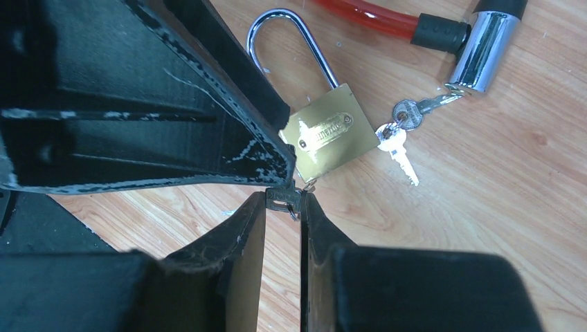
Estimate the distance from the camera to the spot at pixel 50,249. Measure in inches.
Its depth is about 11.6 inches.
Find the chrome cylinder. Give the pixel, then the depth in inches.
484,48, 6.1 inches
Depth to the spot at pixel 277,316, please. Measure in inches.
Looks like 9.4 inches.
